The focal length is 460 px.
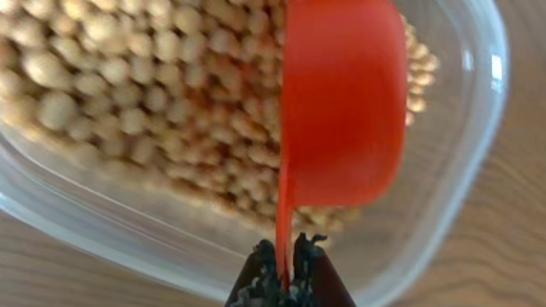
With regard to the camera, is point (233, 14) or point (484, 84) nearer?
point (233, 14)

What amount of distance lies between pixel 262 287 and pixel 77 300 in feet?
0.409

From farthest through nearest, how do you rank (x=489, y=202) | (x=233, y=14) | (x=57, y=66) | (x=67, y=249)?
(x=489, y=202), (x=67, y=249), (x=233, y=14), (x=57, y=66)

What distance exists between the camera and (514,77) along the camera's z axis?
304 millimetres

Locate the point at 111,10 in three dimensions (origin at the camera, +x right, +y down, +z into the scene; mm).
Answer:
(-36, -32, 100)

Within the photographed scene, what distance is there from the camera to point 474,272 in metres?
0.339

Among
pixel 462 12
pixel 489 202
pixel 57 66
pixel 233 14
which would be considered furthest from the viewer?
pixel 489 202

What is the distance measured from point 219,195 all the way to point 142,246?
0.051 m

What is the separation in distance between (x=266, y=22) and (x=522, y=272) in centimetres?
35.5

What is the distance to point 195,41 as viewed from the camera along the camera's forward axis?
0.383ft

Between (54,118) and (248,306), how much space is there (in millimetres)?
58

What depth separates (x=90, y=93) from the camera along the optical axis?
0.104m

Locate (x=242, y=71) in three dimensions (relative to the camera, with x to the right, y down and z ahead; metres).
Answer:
(-0.009, -0.023, 0.129)

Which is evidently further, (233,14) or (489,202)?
(489,202)

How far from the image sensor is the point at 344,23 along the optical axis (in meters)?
0.102

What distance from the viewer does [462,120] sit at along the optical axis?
0.163m

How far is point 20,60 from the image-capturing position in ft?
0.303

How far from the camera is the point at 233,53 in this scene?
124mm

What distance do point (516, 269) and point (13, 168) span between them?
389 mm

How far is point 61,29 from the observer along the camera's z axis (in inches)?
3.71

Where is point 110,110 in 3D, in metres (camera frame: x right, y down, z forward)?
(-0.039, -0.011, 0.111)

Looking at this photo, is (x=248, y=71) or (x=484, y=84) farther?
(x=484, y=84)
